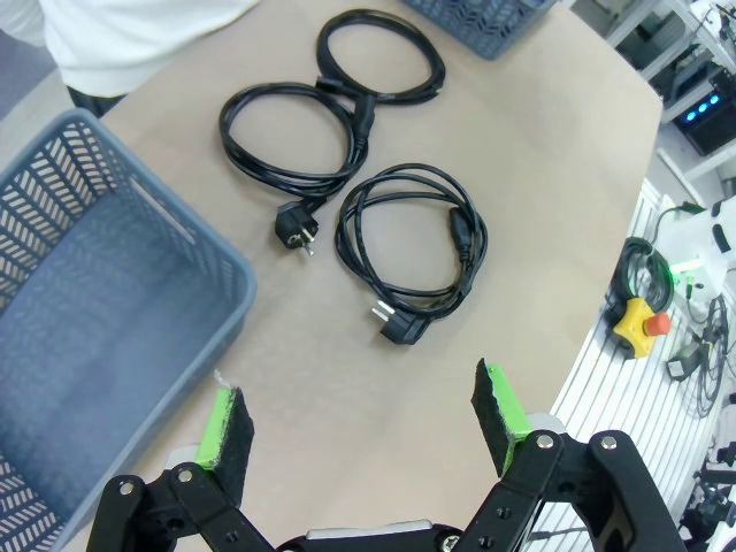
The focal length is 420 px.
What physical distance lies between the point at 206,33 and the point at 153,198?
289 millimetres

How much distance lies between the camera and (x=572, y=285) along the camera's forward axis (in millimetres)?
471

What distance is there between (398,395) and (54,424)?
337 millimetres

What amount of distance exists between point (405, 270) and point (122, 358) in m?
0.288

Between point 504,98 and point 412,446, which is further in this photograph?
point 504,98

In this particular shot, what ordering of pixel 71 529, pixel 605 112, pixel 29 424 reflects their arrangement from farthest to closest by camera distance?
pixel 605 112, pixel 29 424, pixel 71 529

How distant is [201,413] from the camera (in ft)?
1.113

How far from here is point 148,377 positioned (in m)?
0.333

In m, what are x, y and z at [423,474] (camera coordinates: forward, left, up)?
(0.374, -0.052, -0.186)

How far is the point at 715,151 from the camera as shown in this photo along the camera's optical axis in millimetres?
1550

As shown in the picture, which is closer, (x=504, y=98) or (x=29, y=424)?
(x=29, y=424)

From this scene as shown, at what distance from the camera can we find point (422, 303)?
0.415 m

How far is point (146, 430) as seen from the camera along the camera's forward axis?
0.220 meters

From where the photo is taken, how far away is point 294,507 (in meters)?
0.338

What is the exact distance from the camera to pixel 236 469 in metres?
0.113

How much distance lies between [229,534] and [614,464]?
3.60 inches

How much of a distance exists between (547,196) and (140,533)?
0.532 metres

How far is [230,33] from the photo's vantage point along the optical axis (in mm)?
442

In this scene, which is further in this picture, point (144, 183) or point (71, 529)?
point (144, 183)

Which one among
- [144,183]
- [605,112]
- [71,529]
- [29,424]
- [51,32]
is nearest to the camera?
[71,529]

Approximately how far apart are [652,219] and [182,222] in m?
0.887

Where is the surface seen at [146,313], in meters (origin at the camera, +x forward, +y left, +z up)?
(0.345, 0.206, -0.028)

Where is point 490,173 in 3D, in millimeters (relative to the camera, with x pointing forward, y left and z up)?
(478, -145, 132)
